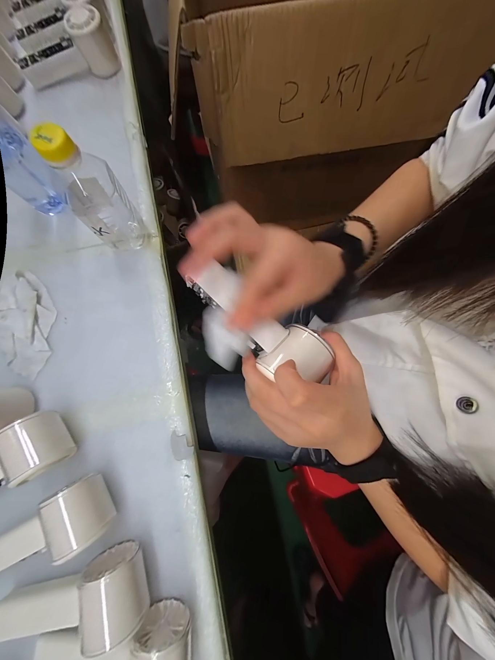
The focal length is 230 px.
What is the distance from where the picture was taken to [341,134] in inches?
16.40

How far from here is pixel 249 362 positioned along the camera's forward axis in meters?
0.186

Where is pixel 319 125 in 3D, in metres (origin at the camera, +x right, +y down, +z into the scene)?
(0.128, -0.363, 0.404)

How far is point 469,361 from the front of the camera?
0.493 feet

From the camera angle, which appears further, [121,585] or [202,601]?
[202,601]

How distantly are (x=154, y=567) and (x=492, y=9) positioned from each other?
85.1 centimetres

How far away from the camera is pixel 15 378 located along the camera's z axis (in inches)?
11.60

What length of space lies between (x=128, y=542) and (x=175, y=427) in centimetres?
13.0

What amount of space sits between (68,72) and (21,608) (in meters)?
0.746

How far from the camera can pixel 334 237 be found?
0.218 m

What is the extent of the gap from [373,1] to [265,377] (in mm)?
514

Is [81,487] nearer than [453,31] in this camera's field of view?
Yes

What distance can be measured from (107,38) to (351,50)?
389 millimetres

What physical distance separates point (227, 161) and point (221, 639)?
2.265 ft

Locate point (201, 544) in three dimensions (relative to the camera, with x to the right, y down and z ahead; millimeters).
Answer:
(-54, 249, 264)

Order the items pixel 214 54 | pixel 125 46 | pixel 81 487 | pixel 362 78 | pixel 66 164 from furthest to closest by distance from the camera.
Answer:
pixel 125 46, pixel 362 78, pixel 214 54, pixel 81 487, pixel 66 164

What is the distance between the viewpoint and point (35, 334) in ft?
0.997

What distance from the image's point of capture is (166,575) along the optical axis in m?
0.253

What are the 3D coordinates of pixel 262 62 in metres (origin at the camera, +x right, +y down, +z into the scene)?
(0.022, -0.392, 0.333)

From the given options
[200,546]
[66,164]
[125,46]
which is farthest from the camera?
[125,46]

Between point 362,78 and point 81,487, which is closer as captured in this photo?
point 81,487

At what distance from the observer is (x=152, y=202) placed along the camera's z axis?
0.360 meters

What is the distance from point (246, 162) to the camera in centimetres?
44.4
